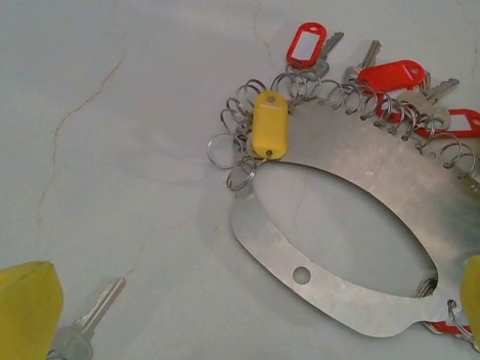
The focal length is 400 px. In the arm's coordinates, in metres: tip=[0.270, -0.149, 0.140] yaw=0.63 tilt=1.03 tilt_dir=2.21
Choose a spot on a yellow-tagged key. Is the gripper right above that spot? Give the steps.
Yellow-tagged key: pixel (269, 111)
Spot straight below the gripper: (265, 340)
Offset right in the picture ≈ 0.005 m
Offset up in the picture ≈ 0.126 m
Picture right, in the arm's axes = (cos(yaw), sin(yaw)) = (cos(0.63), sin(0.63)) = (0.808, 0.589)
Picture up, in the arm's axes = (-sin(yaw), cos(yaw)) = (-0.589, 0.808)
Move = offset right × picture right + offset up × picture up = 0.005 × (0.808, 0.589) + 0.126 × (-0.589, 0.808) = (-0.070, 0.105) m
Target = tip + move = (0.270, -0.149) + (-0.070, 0.105) = (0.200, -0.044) m
Length of the move = √((-0.070)² + 0.105²) = 0.126 m
Lined up (within 0.02 m)? 0.126 ≥ 0.02, so no
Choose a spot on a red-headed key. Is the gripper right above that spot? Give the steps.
Red-headed key: pixel (304, 52)
Spot straight below the gripper: (265, 340)
Offset right in the picture ≈ 0.032 m
Offset up in the picture ≈ 0.185 m
Picture right, in the arm's axes = (cos(yaw), sin(yaw)) = (cos(0.63), sin(0.63)) = (0.808, 0.589)
Picture up, in the arm's axes = (-sin(yaw), cos(yaw)) = (-0.589, 0.808)
Move = offset right × picture right + offset up × picture up = 0.032 × (0.808, 0.589) + 0.185 × (-0.589, 0.808) = (-0.083, 0.168) m
Target = tip + move = (0.270, -0.149) + (-0.083, 0.168) = (0.187, 0.019) m
Length of the move = √((-0.083)² + 0.168²) = 0.187 m
Lined up (within 0.02 m)? 0.187 ≥ 0.02, so no
